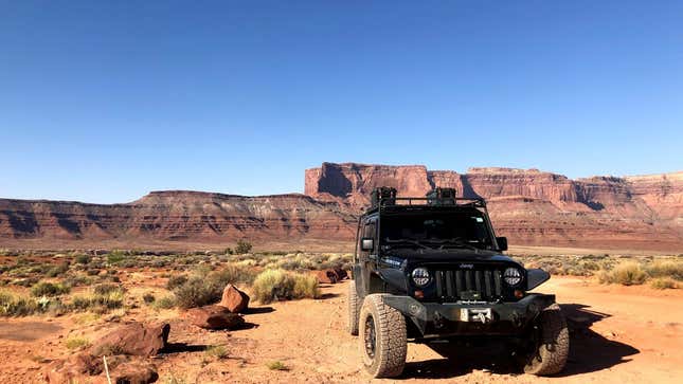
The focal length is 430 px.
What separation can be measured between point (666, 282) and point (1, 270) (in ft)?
116

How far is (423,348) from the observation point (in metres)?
7.16

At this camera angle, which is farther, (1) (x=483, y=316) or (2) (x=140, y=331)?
(2) (x=140, y=331)

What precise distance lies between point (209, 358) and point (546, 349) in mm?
4844

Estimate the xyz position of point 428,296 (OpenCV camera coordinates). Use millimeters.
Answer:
(1063, 1284, 5297)

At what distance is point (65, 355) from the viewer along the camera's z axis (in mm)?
7621

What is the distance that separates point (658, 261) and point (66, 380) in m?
20.2

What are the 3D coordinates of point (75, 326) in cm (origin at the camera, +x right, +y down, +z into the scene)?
(-641, 324, 1043)

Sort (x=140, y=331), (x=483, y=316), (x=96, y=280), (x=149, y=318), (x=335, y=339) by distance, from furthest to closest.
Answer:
(x=96, y=280) > (x=149, y=318) > (x=335, y=339) > (x=140, y=331) > (x=483, y=316)

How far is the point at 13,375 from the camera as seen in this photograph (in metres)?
6.54

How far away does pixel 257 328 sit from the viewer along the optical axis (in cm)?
949

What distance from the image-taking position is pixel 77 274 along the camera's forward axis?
24281 millimetres

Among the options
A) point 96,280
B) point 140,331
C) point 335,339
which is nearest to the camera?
point 140,331

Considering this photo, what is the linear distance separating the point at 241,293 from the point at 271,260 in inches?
867

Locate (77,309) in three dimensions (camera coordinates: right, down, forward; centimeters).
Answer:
(-767, 342, 1259)

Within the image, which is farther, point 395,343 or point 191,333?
point 191,333

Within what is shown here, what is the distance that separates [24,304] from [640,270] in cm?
2010

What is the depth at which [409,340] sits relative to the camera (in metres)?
5.71

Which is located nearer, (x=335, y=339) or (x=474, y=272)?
(x=474, y=272)

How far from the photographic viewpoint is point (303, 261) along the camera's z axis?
27719mm

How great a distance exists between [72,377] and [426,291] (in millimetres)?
4569

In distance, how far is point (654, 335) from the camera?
7.86 metres

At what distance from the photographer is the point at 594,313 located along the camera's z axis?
9836 mm
